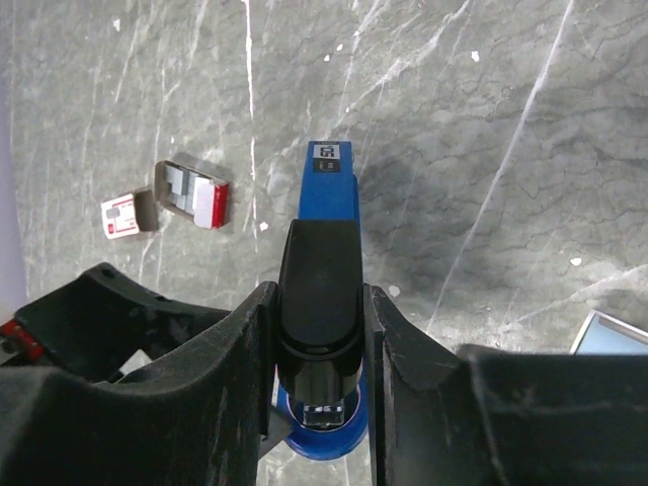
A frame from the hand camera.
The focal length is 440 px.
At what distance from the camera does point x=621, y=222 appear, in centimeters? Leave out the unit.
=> 18.0
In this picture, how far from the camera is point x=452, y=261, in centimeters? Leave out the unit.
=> 23.1
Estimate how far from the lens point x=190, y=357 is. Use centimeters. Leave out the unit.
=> 8.6
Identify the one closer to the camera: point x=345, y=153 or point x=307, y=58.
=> point x=345, y=153
